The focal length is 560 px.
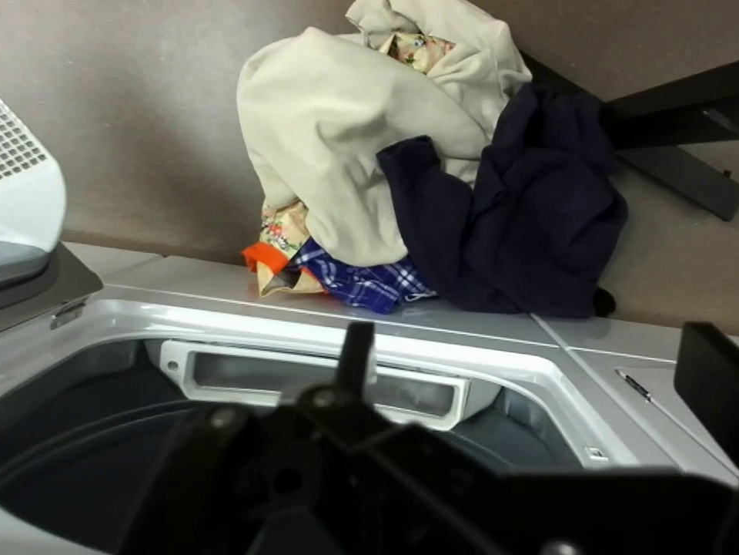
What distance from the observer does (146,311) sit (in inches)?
29.87

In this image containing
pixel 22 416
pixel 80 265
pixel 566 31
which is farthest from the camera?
pixel 566 31

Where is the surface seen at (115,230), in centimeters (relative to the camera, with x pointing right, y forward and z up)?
(-47.8, 112.1, 8.8)

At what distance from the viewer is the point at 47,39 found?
1063 mm

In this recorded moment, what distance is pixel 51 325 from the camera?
0.645m

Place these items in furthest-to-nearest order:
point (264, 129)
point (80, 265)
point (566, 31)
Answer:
point (566, 31) → point (264, 129) → point (80, 265)

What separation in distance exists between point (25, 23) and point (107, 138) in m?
0.232

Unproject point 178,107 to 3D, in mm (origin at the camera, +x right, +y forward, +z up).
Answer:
(-347, 1071, 311)

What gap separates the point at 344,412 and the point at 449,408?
2.373ft

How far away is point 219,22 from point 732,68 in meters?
0.838

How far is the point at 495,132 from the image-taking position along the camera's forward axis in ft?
3.042

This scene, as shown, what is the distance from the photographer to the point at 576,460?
1.809ft

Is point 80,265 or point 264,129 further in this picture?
point 264,129

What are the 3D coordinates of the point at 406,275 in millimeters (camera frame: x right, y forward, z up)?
(61, 921, 3)

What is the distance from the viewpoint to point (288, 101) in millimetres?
834

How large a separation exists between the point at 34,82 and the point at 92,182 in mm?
196

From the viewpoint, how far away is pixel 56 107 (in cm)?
108.3

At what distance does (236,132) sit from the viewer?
42.24 inches

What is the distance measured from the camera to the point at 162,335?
2.407 feet

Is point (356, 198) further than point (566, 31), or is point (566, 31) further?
point (566, 31)

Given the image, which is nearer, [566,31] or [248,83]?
[248,83]

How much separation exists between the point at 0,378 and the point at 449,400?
523 millimetres

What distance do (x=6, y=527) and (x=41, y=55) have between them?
97.0 cm
